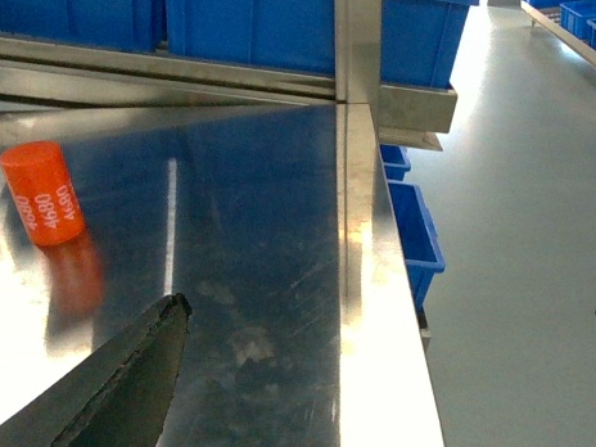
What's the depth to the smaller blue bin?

49.6in

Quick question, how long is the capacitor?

3.7in

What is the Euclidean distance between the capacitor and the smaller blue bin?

36.8in

